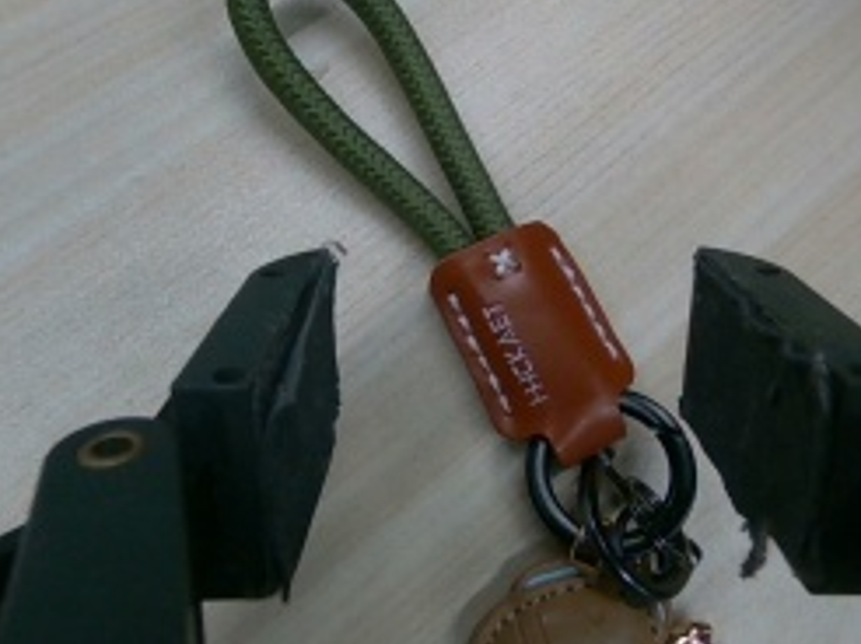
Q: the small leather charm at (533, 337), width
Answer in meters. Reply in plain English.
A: Measured across, the small leather charm at (533, 337) comes to 0.024 meters.
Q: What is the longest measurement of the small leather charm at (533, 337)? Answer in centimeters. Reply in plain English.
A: Judging from the image, the small leather charm at (533, 337) is about 3.9 centimeters long.
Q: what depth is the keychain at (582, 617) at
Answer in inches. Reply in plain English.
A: The z-distance from the camera to the keychain at (582, 617) is 4.6 inches.
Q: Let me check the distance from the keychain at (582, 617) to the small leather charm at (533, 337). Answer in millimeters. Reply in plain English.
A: distance from the keychain at (582, 617) to the small leather charm at (533, 337) is roughly 43 millimeters
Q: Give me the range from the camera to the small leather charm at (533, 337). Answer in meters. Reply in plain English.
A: From the lens, the small leather charm at (533, 337) is about 0.124 meters away.
